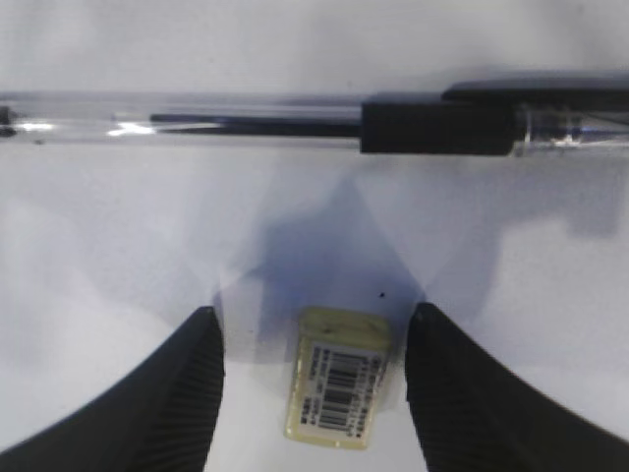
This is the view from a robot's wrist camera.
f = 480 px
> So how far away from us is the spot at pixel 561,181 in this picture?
~10.6 cm
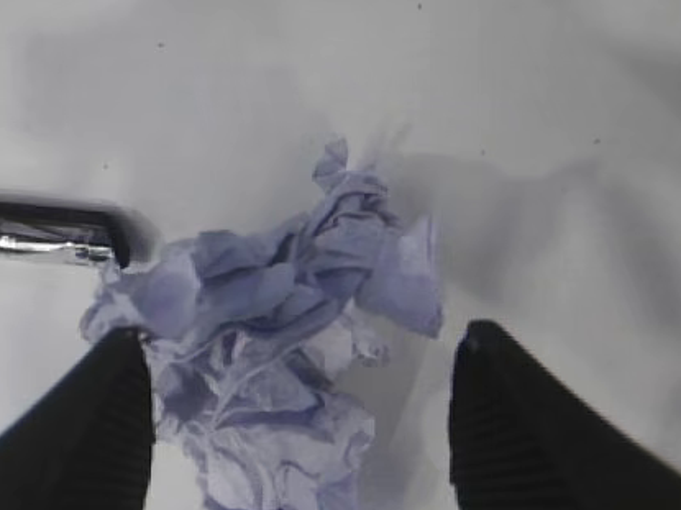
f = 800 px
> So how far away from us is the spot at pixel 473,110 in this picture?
~18.4 cm
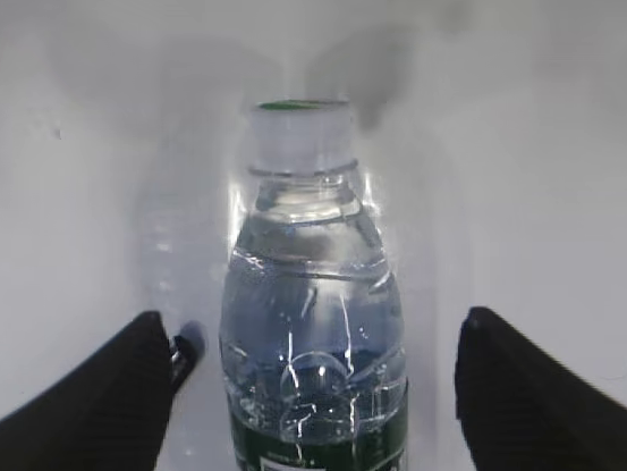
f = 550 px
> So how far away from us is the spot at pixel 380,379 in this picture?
~17.1 cm
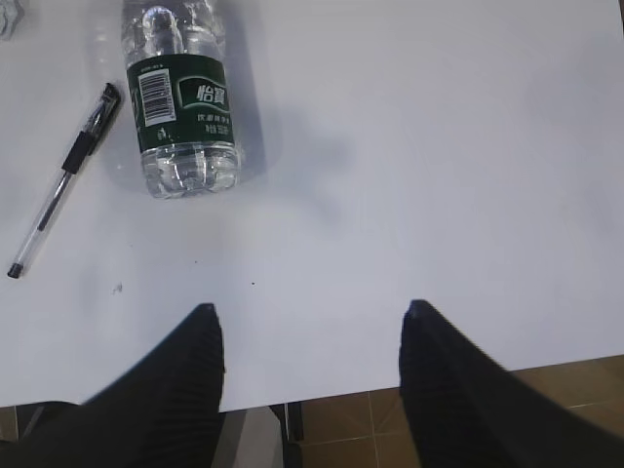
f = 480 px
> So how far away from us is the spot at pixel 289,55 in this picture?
~34.9 cm
